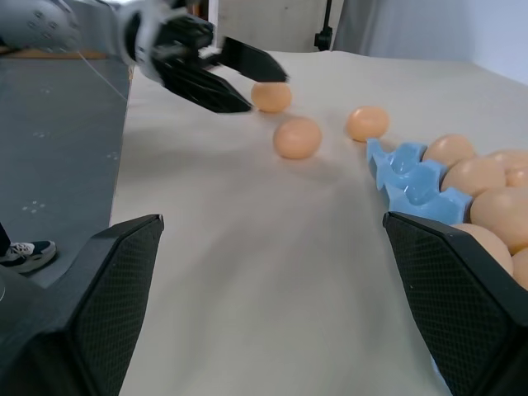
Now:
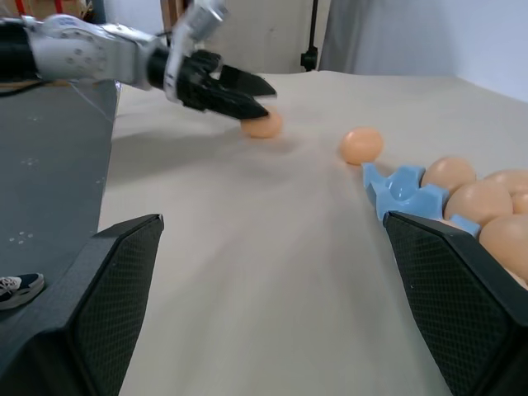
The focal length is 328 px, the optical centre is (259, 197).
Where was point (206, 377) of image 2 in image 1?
[212, 315]
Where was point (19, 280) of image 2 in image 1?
[32, 246]
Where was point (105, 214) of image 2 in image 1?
[121, 174]
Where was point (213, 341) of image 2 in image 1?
[218, 287]
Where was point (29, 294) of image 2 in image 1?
[41, 260]
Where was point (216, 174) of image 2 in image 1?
[226, 144]
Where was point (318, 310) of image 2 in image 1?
[316, 266]
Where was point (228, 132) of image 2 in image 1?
hidden
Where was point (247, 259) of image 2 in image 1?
[252, 220]
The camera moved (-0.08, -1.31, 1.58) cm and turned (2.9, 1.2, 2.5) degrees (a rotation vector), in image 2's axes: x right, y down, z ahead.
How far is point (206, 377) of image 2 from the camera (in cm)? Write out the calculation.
Same point in image 1: (212, 315)
Lens distortion: small
Without the rotation = (212, 315) rotated by (-2.9, -1.2, -2.5) degrees = (210, 337)
Parallax in y = 337 - 377 = -40 px
Pixels from centre = 337 - 197 = 140 px
Depth = (focal length * move down - pixels from centre * move ahead) / parallax = (328 * (-1.31) - 140 * 1.58) / (-40) = (-429.68 - 221.2) / (-40) = -650.88 / (-40) = 16.3 cm
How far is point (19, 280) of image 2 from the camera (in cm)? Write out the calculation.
Same point in image 1: (32, 246)
Lens distortion: small
Without the rotation = (32, 246) rotated by (-2.9, -1.2, -2.5) degrees = (22, 274)
Parallax in y = 274 - 280 = -6 px, too small to triangulate
Depth: about 95.8 cm
